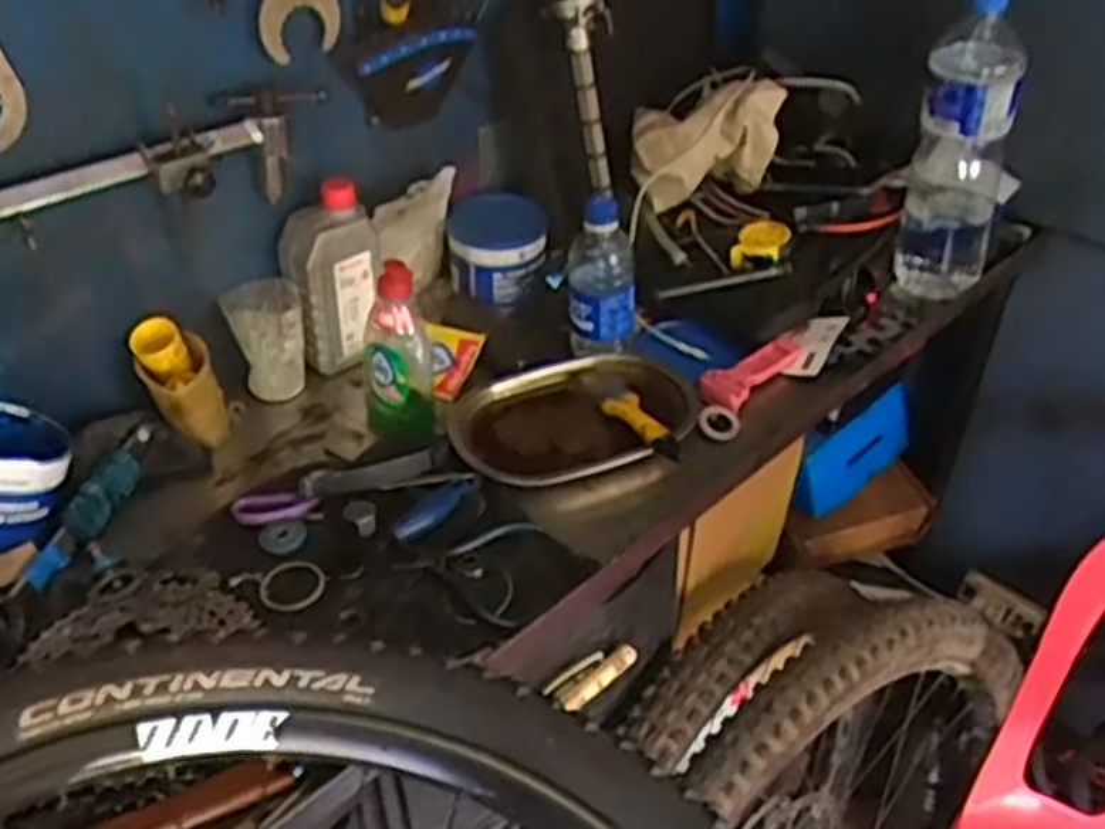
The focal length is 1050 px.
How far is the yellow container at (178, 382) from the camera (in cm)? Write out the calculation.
Opposite edges: (144, 318), (222, 443)
Real size ≈ 12.8 cm
Size in pixels = √((222 - 144)² + (443 - 318)²) = 147 px
Depth = focal length · real size / size in pixels = 1050 · 12.8 / 147 = 91.4 cm
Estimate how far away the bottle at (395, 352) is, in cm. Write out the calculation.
Opposite edges: (390, 259), (403, 444)
Real size ≈ 16.4 cm
Size in pixels = √((403 - 390)² + (444 - 259)²) = 185 px
Depth = focal length · real size / size in pixels = 1050 · 16.4 / 185 = 93.1 cm
